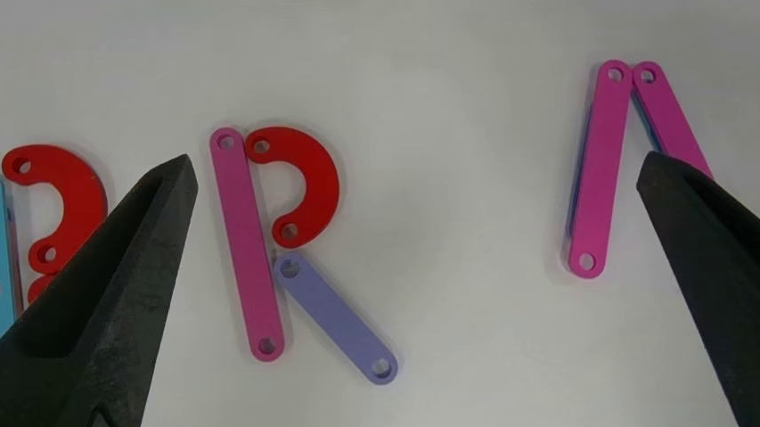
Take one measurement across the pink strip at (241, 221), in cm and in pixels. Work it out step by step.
Real span: about 13.1 cm
Endpoints: (223, 128), (270, 360)
Span in pixels = sqrt((270 - 223)^2 + (360 - 128)^2) = 237 px
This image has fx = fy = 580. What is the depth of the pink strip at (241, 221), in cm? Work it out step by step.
Distance = focal length * real span / span in pixels = 580 * 13.1 / 237 = 32.1 cm
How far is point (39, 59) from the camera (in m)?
0.337
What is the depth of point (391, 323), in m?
0.314
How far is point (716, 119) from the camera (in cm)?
35.3
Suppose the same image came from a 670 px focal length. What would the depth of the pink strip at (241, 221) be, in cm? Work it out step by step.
Distance = focal length * real span / span in pixels = 670 * 13.1 / 237 = 37.0 cm
